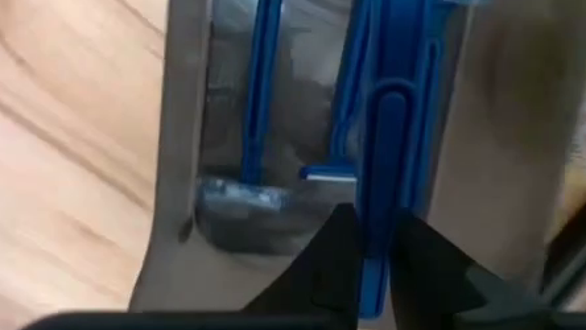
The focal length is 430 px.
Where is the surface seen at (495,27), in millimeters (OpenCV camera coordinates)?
(100, -68, 201)

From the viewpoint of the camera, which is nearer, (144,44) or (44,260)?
(144,44)

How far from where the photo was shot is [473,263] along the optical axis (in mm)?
72

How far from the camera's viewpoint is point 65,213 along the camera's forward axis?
0.217 metres

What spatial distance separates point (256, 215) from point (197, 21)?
9.7cm

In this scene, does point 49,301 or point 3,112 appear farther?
point 49,301

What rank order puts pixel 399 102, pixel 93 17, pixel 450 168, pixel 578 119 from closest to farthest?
pixel 399 102 < pixel 578 119 < pixel 93 17 < pixel 450 168

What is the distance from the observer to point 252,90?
0.202 meters

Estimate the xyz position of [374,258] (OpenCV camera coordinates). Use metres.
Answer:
(0.019, 0.021, 0.097)

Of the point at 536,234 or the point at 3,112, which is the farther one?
the point at 536,234

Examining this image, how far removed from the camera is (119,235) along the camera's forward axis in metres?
0.222

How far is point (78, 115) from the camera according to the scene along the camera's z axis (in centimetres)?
20.7

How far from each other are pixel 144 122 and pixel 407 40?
0.162 meters

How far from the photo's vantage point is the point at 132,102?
207 mm

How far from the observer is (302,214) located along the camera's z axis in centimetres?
22.1

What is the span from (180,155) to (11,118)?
7.5cm

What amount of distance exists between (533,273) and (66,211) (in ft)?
0.820

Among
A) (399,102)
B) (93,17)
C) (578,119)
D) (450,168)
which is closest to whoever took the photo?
(399,102)

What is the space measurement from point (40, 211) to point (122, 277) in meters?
0.050

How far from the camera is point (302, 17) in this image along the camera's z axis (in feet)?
0.649

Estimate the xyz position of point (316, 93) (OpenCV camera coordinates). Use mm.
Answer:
(12, -35, 206)

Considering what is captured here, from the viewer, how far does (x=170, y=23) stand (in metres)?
0.199
